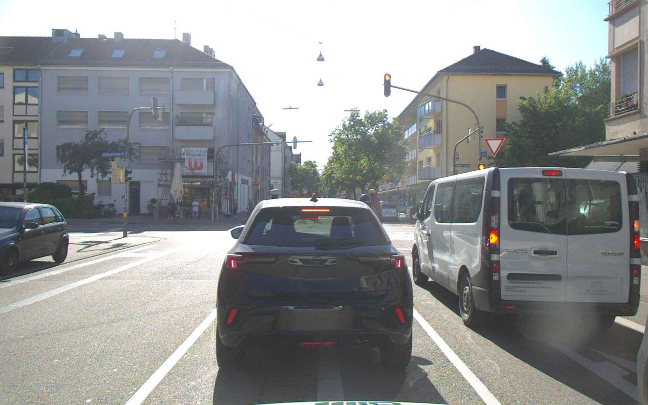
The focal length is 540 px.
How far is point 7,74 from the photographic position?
46.6m

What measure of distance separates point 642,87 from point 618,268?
974cm

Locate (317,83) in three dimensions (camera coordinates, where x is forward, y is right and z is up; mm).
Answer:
(35496, -803, 7187)

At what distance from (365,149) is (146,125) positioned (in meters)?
20.1

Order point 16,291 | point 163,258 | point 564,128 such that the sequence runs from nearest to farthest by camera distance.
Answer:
point 16,291
point 163,258
point 564,128

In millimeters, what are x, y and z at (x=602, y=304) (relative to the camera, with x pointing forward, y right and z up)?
(6124, 3077, -1128)

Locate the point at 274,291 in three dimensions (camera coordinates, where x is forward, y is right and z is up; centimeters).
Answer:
(447, -45, -72)

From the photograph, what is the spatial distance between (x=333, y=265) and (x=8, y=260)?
9.67m

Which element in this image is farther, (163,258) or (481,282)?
(163,258)

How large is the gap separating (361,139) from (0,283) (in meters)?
46.5

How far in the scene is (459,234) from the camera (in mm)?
7551

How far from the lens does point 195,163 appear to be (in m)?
44.3

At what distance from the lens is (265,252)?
14.8 feet

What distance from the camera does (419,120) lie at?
194 feet

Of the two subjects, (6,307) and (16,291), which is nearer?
(6,307)

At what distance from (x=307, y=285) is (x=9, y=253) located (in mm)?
9391

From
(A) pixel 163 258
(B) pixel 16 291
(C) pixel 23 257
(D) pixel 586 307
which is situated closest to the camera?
(D) pixel 586 307

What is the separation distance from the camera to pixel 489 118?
155 ft

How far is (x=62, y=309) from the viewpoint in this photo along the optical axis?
26.0 feet

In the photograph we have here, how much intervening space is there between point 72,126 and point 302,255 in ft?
157

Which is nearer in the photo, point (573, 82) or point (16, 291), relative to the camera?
point (16, 291)

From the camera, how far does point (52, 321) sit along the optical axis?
699 cm

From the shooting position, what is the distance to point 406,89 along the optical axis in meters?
22.6
